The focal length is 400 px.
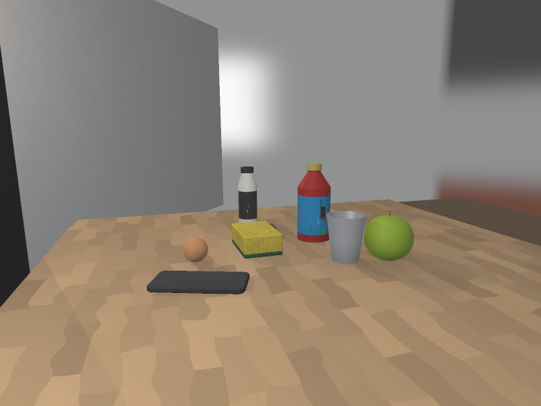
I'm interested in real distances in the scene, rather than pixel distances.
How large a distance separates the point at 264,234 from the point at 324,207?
0.15 metres

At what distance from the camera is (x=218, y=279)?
0.58 metres

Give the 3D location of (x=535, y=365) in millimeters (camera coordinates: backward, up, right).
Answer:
(-382, -156, 256)

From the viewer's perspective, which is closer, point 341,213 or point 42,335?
point 42,335

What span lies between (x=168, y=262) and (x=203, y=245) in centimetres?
7.1

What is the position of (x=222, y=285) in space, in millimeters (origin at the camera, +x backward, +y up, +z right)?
(-560, -116, -67)

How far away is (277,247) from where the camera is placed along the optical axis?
710 mm

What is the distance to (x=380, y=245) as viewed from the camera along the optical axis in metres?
0.65

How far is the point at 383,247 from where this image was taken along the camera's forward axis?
25.48 inches

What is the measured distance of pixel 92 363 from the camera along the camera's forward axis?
39.1cm

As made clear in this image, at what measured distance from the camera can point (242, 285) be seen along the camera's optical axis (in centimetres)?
55.7

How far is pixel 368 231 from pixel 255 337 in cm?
31.4

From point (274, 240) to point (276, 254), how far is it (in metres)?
0.03

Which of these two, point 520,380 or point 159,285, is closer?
point 520,380

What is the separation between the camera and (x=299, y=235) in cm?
80.6

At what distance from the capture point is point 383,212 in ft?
3.48

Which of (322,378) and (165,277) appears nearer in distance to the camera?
(322,378)
